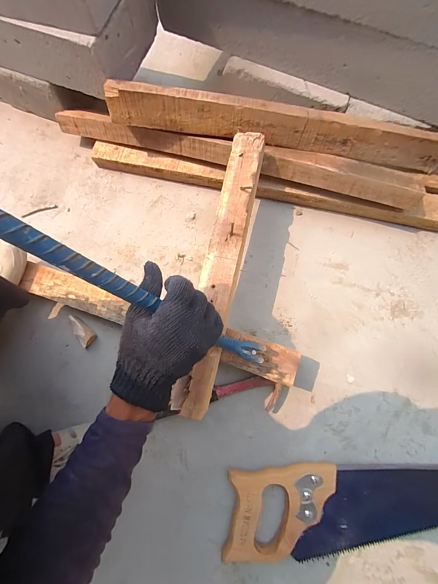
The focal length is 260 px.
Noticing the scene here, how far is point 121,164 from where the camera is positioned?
55.8 centimetres

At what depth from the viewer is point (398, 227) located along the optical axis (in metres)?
0.528

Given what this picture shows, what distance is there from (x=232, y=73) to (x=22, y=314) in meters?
0.642

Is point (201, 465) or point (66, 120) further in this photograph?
point (66, 120)

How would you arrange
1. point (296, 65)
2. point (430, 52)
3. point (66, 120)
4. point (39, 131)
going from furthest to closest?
point (39, 131) → point (66, 120) → point (296, 65) → point (430, 52)

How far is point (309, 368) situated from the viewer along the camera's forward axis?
0.467m

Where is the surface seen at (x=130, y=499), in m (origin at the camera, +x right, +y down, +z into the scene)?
(-0.149, 0.347, 0.431)

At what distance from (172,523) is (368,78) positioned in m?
0.827

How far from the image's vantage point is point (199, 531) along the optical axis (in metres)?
0.421

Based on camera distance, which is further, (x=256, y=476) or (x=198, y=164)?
(x=198, y=164)

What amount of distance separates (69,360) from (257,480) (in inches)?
15.33

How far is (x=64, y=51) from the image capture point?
0.435m

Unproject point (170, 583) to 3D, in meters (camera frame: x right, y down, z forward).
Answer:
(-0.076, 0.454, 0.401)

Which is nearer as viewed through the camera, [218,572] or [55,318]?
[218,572]

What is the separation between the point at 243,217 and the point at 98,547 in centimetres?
42.5

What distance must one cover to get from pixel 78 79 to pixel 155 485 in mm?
745

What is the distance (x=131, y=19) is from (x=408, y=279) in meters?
0.700

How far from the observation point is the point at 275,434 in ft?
1.442

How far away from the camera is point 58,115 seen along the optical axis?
0.550 metres

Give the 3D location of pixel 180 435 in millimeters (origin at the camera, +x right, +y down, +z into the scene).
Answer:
(-68, 253, 453)

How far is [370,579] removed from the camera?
15.57 inches

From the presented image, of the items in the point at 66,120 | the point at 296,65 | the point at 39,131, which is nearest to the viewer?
the point at 296,65

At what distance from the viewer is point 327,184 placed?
0.480 metres
